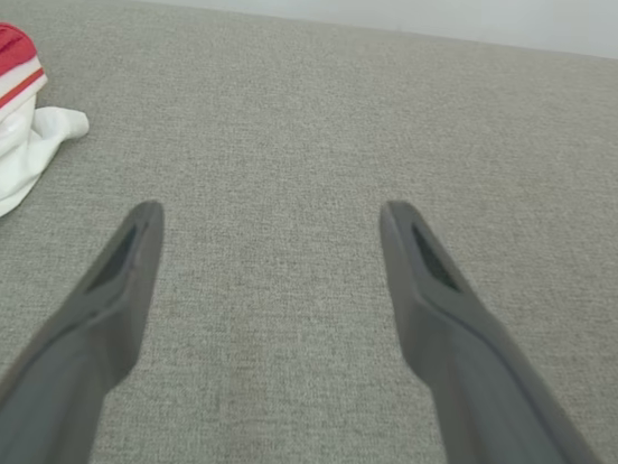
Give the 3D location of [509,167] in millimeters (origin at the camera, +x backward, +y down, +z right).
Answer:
(-323, -38, 115)

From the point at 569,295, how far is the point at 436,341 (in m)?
0.21

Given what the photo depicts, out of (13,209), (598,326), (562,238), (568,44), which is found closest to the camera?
(13,209)

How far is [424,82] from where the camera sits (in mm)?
380

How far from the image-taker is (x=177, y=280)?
232 millimetres

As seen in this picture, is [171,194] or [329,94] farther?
[329,94]

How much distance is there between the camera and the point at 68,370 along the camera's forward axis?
0.07 metres

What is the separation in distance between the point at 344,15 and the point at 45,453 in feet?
1.98

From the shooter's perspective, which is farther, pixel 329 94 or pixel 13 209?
pixel 329 94

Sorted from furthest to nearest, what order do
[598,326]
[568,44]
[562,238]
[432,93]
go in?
[568,44]
[432,93]
[562,238]
[598,326]

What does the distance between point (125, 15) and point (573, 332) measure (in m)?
0.35

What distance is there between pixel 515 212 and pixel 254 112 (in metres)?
0.15

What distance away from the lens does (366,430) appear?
0.700 ft

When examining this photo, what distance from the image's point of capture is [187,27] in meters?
0.38

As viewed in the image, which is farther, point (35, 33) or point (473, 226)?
point (35, 33)

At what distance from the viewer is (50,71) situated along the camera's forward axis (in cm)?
31.1

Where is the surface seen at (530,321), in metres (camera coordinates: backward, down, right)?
(-0.256, 0.039, 0.097)

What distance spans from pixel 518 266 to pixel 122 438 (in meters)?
0.19

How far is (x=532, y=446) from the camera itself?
6.7cm

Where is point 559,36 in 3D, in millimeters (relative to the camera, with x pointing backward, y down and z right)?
(-648, -233, 297)

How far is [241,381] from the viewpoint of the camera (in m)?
0.21

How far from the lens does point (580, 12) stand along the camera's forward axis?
62.9cm

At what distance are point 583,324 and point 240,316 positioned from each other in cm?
15.5
